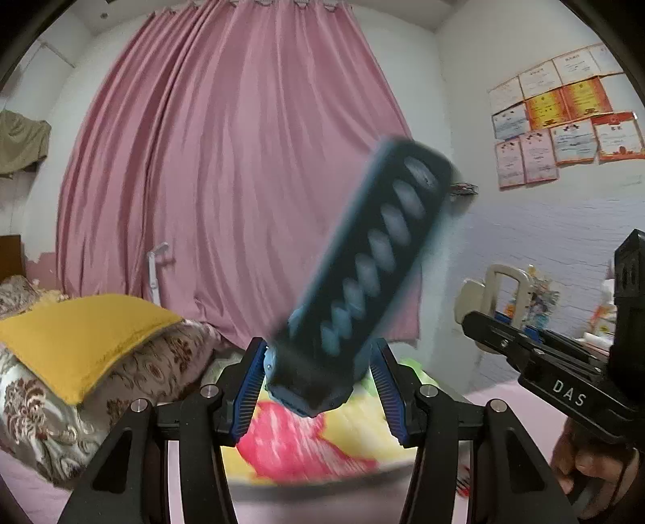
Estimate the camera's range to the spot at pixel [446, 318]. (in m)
1.427 meters
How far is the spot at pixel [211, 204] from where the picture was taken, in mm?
1179 millimeters
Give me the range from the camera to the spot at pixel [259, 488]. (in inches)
5.6 inches
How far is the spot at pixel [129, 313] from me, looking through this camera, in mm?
547 millimeters
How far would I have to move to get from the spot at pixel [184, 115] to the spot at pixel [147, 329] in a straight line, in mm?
1246 millimeters
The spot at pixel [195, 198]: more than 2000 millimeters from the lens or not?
No
